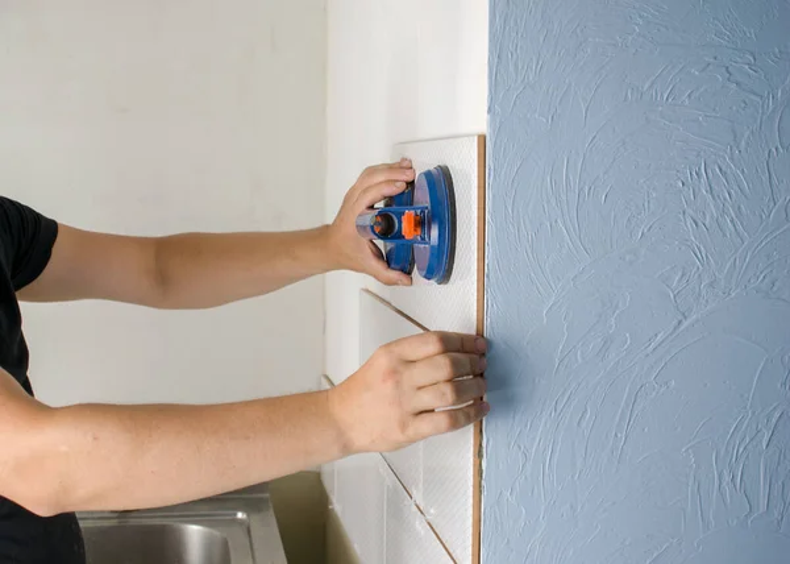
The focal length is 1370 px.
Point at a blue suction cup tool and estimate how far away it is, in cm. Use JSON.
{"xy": [437, 224], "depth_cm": 138.3}
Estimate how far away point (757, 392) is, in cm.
139.1
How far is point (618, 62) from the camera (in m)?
1.328
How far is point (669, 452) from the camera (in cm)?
137.7
